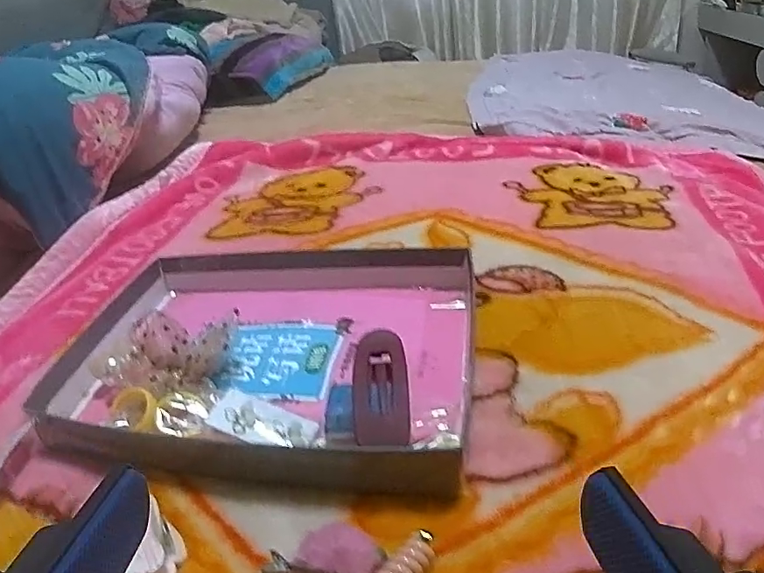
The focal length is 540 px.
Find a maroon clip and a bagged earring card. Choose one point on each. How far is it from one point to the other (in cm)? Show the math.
Maroon clip: pixel (381, 366), depth ≈ 33.8 cm
Bagged earring card: pixel (298, 366), depth ≈ 38.9 cm
Gap in the image plane ≈ 5.8 cm
Depth gap = 38.9 - 33.8 = 5.1 cm
Straight-line distance = sqrt(gap in the image plane^2 + depth gap^2) = sqrt(5.8^2 + 5.1^2) = 7.7 cm
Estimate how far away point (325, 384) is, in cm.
37.3
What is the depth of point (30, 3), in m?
1.414
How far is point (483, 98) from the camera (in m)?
1.064
